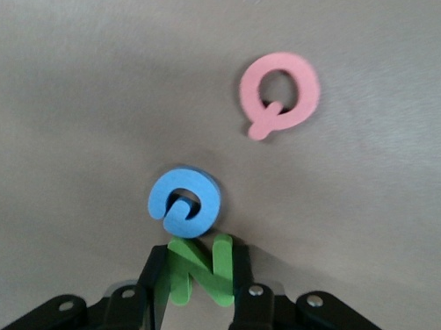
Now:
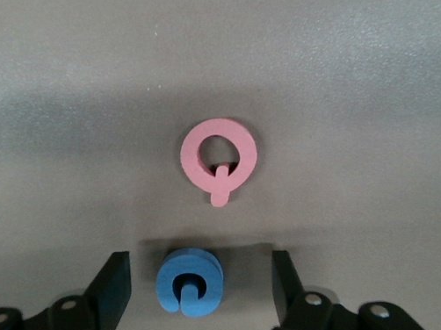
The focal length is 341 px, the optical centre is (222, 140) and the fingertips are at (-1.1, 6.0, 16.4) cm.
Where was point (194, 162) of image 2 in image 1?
[253, 86]
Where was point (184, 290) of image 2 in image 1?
[176, 204]
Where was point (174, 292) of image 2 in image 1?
[166, 202]
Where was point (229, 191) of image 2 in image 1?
[271, 130]
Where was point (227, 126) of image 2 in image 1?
[302, 67]
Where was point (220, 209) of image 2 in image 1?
[253, 142]
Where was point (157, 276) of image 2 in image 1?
[159, 179]
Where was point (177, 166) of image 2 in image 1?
[235, 83]
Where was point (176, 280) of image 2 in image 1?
[174, 192]
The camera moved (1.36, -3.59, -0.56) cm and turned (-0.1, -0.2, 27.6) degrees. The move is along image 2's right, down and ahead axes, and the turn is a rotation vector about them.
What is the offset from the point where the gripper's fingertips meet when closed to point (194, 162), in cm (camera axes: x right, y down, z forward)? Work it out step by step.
Same point in image 1: (253, 86)
Lens distortion: small
With the camera's turn undone = (253, 86) rotated by (0.1, 0.2, -27.6) degrees = (225, 77)
Disparity in y = 77 − 162 = -85 px
Pixels from centre = 77 − 140 = -63 px
Depth = (focal length × move down − pixels from centre × move ahead) / disparity = (341 × (-3.59) − (-63) × (-0.56)) / (-85) = (-1224.19 − 35.28) / (-85) = -1259.47 / (-85) = 14.8 cm
Right of the camera = (x − centre x) × depth / focal length = (194 − 222) × 14.8 / 341 = -1.2 cm
Down from the camera = (y − centre y) × depth / focal length = (162 − 140) × 14.8 / 341 = 1.0 cm
Offset = (right, down, depth) − fingertips = (-1.2, 1.0, 14.8) − (-1.1, 6.0, 16.4) = (-0.1, -5.0, -1.6) cm
Between the fingers? no
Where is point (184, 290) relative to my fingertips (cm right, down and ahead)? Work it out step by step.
Same point in image 1: (176, 204)
Lens distortion: small
With the camera's turn undone = (176, 204) rotated by (0.1, 0.2, -27.6) degrees = (212, 217)
Disparity in y = 217 − 290 = -73 px
Pixels from centre = 217 − 140 = 77 px
Depth = (focal length × move down − pixels from centre × move ahead) / disparity = (341 × (-3.59) − 77 × (-0.56)) / (-73) = (-1224.19 − (-43.12)) / (-73) = -1181.07 / (-73) = 16.2 cm
Right of the camera = (x − centre x) × depth / focal length = (184 − 222) × 16.2 / 341 = -1.8 cm
Down from the camera = (y − centre y) × depth / focal length = (290 − 140) × 16.2 / 341 = 7.1 cm
Offset = (right, down, depth) − fingertips = (-1.8, 7.1, 16.2) − (-1.1, 6.0, 16.4) = (-0.7, 1.1, -0.2) cm
Between the fingers? maybe
